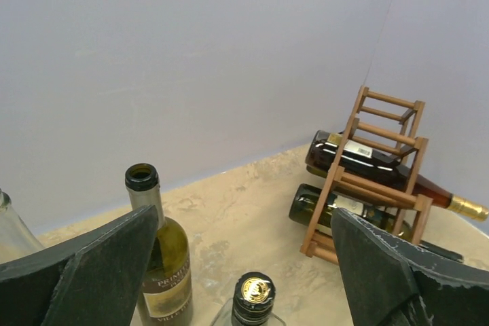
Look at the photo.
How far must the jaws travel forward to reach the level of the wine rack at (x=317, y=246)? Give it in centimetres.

9.5 centimetres

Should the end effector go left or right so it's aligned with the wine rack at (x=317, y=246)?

right

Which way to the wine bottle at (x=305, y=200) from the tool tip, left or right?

right

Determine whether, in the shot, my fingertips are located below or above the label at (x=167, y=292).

above

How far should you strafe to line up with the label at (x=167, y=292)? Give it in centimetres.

9.6 centimetres left

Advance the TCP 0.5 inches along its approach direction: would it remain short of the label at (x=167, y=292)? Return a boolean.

true

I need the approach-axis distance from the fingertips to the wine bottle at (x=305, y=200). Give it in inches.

8.7 inches

